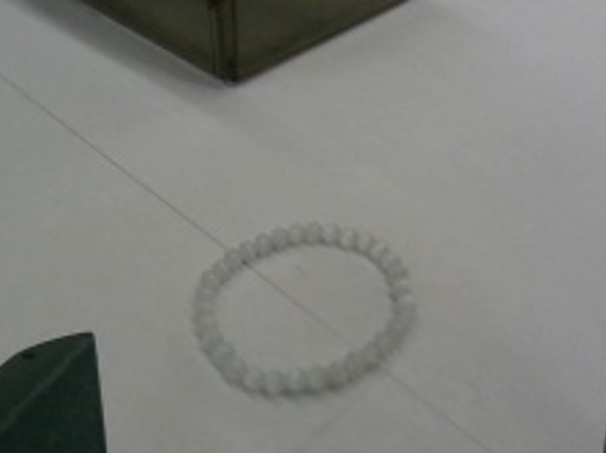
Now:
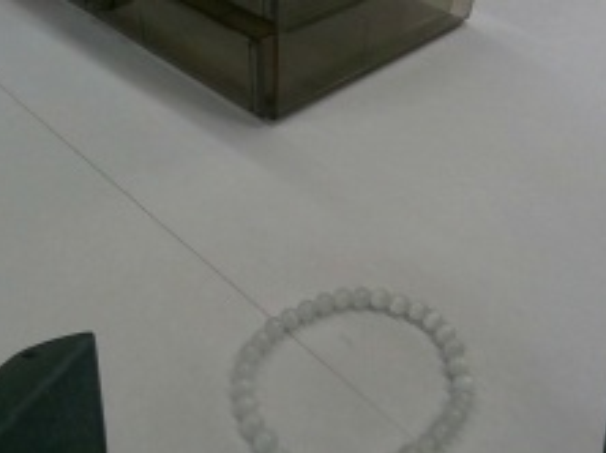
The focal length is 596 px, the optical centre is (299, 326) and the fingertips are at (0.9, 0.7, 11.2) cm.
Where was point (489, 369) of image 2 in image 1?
[431, 292]
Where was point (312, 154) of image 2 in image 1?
[272, 112]
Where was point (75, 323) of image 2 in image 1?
[49, 263]
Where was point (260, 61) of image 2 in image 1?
[220, 25]
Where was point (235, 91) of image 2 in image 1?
[198, 56]
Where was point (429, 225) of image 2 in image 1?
[379, 170]
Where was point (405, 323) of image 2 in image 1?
[354, 254]
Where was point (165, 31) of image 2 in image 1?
[132, 3]
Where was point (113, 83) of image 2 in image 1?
[83, 52]
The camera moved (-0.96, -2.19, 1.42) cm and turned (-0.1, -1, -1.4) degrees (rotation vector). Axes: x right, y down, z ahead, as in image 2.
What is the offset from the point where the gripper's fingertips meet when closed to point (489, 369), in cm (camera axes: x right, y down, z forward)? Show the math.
Same point in image 1: (431, 292)
Lens distortion: small
Without the rotation = (431, 292) rotated by (0.1, 1, 1.4) degrees = (443, 294)
Disparity in y = 294 - 369 = -75 px
Pixels from centre = 294 - 326 = -32 px
Depth = (focal length * move down - pixels from centre * move ahead) / disparity = (596 * (-2.19) - (-32) * 1.42) / (-75) = (-1305.24 - (-45.44)) / (-75) = -1259.8 / (-75) = 16.8 cm
Right of the camera = (x - centre x) * depth / focal length = (489 - 299) * 16.8 / 596 = 5.4 cm
Down from the camera = (y - centre y) * depth / focal length = (369 - 326) * 16.8 / 596 = 1.2 cm
From the fingertips = (right, down, depth) - fingertips = (5.4, 1.2, 16.8) - (0.9, 0.7, 11.2) = (4.5, 0.5, 5.6) cm
Between the fingers? no
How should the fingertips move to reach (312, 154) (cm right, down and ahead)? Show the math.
Same point in image 1: (272, 112)
Lens distortion: small
Without the rotation = (272, 112) rotated by (0.1, 1, 1.4) degrees = (288, 110)
Disparity in y = 110 - 154 = -44 px
Pixels from centre = 110 - 326 = -216 px
Depth = (focal length * move down - pixels from centre * move ahead) / disparity = (596 * (-2.19) - (-216) * 1.42) / (-44) = (-1305.24 - (-306.72)) / (-44) = -998.52 / (-44) = 22.7 cm
Right of the camera = (x - centre x) * depth / focal length = (312 - 299) * 22.7 / 596 = 0.5 cm
Down from the camera = (y - centre y) * depth / focal length = (154 - 326) * 22.7 / 596 = -6.6 cm
From the fingertips = (right, down, depth) - fingertips = (0.5, -6.6, 22.7) - (0.9, 0.7, 11.2) = (-0.4, -7.3, 11.5) cm
Between the fingers? no
